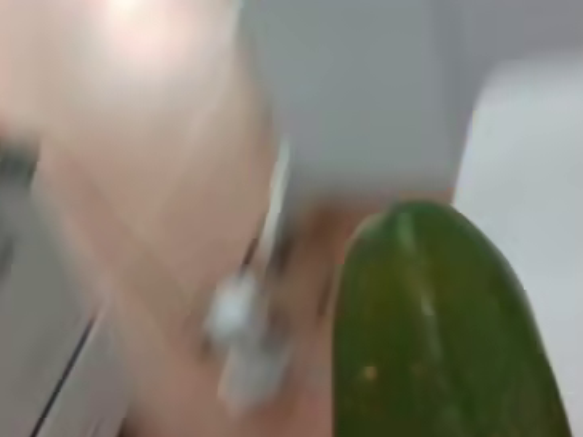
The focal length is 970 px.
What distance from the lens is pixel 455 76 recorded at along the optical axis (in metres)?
1.42

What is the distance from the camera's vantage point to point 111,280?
1784 millimetres

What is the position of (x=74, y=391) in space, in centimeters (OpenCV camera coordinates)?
(-31.0, 24.7, 137.8)

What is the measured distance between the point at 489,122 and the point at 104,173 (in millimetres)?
1424

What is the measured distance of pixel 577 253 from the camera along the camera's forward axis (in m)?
0.57

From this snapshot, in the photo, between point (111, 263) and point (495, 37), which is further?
point (111, 263)

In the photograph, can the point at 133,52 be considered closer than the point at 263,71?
No

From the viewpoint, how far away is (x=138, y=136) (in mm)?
2040

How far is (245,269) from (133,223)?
301 millimetres

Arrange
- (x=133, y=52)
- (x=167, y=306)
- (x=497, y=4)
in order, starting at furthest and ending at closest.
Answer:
1. (x=133, y=52)
2. (x=167, y=306)
3. (x=497, y=4)

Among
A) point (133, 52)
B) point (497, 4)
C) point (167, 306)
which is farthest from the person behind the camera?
point (133, 52)

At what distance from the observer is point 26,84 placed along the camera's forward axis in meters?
2.27

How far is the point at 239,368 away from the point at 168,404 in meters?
0.13

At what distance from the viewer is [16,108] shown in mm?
2221

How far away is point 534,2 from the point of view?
1.29 meters

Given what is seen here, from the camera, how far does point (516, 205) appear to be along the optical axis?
0.61 metres

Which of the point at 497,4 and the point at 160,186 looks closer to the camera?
the point at 497,4

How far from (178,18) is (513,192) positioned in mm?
1786

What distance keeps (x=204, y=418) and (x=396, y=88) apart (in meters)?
0.59

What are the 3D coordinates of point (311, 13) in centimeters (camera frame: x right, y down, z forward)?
(3.0, -30.9, 145.6)

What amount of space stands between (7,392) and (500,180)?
31.45 inches

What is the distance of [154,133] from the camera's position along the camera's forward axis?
2.04 m

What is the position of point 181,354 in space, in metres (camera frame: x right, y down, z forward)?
(-0.184, 0.228, 1.623)
